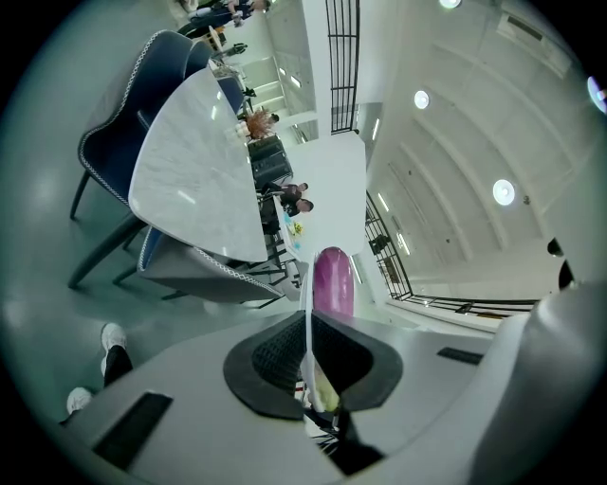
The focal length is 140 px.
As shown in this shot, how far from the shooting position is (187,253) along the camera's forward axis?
0.880 feet

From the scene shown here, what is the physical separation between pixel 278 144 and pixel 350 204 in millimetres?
2576

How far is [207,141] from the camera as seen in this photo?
16.46 inches

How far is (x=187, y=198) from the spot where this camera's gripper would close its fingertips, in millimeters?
375

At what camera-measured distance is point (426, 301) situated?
3.325 m

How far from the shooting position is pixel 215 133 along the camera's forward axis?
1.625 feet

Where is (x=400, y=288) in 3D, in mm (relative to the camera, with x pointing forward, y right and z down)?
(4697, 3578, 1763)

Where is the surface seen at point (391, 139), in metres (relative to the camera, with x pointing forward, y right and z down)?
(4.878, 3.694, -4.433)

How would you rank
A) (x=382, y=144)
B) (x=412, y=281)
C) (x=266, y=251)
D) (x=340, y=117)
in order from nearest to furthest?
1. (x=266, y=251)
2. (x=340, y=117)
3. (x=382, y=144)
4. (x=412, y=281)

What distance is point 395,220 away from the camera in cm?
716.7

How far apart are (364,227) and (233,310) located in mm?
3271

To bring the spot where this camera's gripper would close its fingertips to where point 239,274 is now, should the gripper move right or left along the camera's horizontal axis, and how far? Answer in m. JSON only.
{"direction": "left", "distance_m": 0.155}

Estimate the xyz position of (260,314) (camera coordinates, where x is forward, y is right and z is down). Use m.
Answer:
(1.870, -0.648, 1.048)

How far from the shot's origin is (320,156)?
4062 mm

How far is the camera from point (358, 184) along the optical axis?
375.2cm

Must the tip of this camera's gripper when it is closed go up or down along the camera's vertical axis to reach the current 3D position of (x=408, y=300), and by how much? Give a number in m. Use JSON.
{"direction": "down", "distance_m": 1.970}

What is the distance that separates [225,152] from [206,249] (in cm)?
53.7

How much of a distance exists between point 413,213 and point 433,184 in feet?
6.024

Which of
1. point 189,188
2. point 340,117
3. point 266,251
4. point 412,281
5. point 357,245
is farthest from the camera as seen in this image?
point 412,281

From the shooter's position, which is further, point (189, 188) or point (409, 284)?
point (409, 284)

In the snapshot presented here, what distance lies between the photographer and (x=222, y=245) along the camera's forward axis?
381mm

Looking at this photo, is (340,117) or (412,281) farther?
(412,281)

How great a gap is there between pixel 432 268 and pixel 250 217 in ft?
25.728

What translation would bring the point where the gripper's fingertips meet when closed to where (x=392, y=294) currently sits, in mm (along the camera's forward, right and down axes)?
(4687, 3274, 1940)

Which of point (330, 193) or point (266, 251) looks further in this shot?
point (330, 193)

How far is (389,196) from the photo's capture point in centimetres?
712.7

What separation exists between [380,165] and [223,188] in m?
8.099
